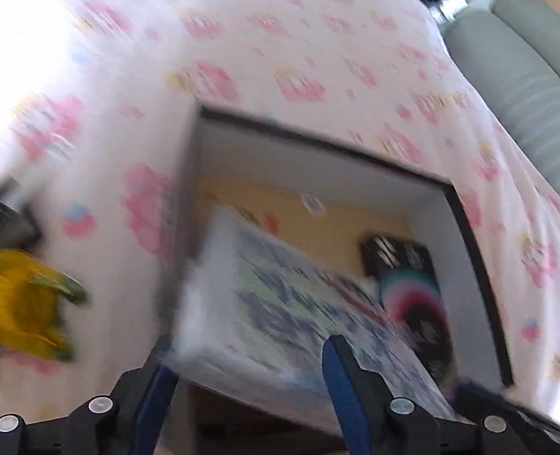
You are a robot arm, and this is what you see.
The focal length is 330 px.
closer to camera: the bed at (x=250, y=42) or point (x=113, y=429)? point (x=113, y=429)
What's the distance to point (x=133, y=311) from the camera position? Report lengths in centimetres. about 23.3 cm
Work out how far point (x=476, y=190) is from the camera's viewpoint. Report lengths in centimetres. about 51.8 cm
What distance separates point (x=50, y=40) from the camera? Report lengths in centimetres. about 30.5 cm
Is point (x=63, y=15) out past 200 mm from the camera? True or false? true
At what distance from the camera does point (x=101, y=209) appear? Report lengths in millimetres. about 256 mm
